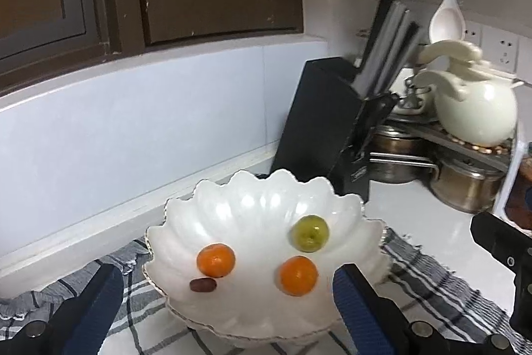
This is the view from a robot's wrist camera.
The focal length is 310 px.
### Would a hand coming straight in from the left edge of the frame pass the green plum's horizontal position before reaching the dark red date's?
No.

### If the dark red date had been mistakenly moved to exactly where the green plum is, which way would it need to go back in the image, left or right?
Left.

